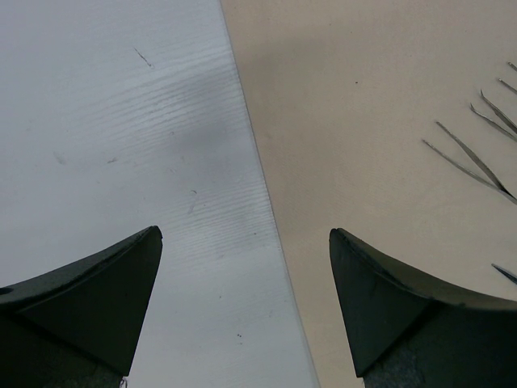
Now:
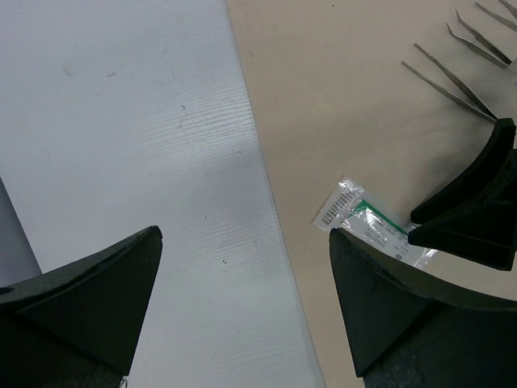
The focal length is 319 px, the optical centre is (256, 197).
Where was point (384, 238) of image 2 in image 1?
hidden
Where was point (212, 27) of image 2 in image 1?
[224, 107]
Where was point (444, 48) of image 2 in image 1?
[465, 125]
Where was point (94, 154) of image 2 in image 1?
[98, 243]
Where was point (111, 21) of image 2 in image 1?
[109, 101]
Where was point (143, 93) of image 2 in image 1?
[149, 178]
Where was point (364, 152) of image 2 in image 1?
[380, 228]
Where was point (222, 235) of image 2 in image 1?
[236, 312]
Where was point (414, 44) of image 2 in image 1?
[435, 122]
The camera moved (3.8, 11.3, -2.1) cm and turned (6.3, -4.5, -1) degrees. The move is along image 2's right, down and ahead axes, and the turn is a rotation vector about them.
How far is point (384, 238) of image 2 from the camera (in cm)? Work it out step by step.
Match in image 1: hidden, so can't triangulate
Depth ≈ 33.4 cm
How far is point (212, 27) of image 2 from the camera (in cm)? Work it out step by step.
Match in image 1: (224, 107)
Lens distortion: small
With the camera's turn undone = (224, 107) rotated by (-6.3, 4.5, 1) degrees = (251, 144)
Disparity in y = 144 - 27 = 117 px
Pixels from centre = 144 - 197 = -53 px
Depth = (focal length × move down - pixels from centre × move ahead) / disparity = (319 × 11.3 - (-53) × (-2.1)) / 117 = (3604.7 - 111.3) / 117 = 3493.4 / 117 = 29.9 cm
